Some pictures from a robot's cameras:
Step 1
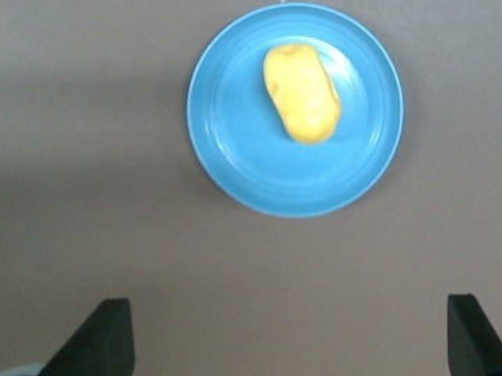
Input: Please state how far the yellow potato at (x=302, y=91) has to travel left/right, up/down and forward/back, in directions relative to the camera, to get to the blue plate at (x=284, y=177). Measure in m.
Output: 0.019 metres left, 0.081 metres down and 0.036 metres forward.
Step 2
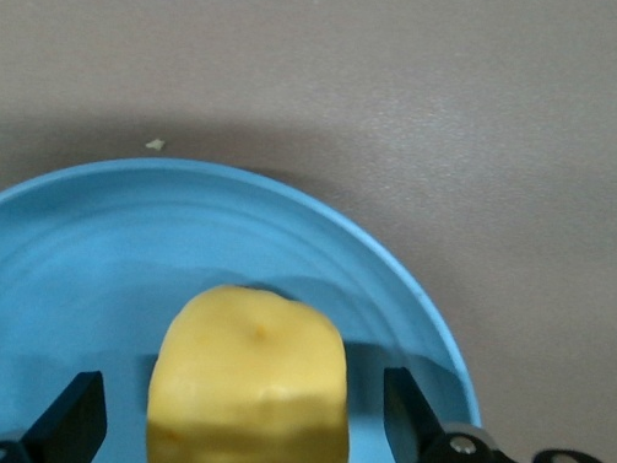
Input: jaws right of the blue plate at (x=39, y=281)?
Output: Yes.
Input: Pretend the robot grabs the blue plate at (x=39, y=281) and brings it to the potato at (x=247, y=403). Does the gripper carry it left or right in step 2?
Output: Right.
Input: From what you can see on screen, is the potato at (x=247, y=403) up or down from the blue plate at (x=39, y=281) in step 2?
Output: Down.
